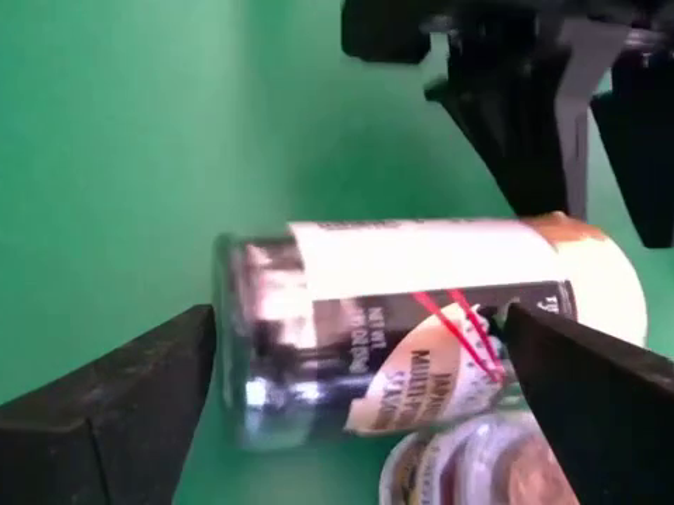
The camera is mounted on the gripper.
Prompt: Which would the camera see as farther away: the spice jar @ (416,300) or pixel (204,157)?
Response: Pixel (204,157) is further away.

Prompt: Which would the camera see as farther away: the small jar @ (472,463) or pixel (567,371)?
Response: The small jar @ (472,463) is further away.

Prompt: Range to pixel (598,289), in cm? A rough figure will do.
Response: Looks like 12 centimetres.

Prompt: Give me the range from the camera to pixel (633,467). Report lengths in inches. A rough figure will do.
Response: Roughly 3 inches.

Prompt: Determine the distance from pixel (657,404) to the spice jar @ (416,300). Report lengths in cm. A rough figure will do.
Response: I get 5 centimetres.

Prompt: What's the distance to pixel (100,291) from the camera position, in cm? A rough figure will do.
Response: It's roughly 15 centimetres from the lens.

